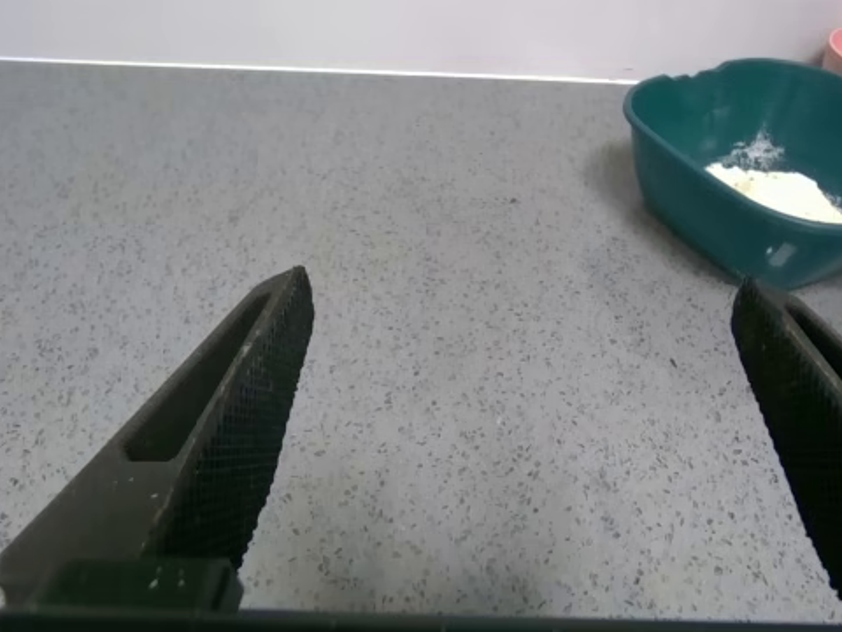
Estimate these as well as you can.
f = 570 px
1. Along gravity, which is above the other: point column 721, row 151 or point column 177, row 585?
point column 177, row 585
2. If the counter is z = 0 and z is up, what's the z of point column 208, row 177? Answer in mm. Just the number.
0
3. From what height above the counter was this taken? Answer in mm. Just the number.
264
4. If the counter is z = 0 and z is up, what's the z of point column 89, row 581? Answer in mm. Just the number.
201
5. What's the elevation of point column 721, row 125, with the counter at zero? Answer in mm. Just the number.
33
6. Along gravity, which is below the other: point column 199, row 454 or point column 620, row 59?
point column 620, row 59
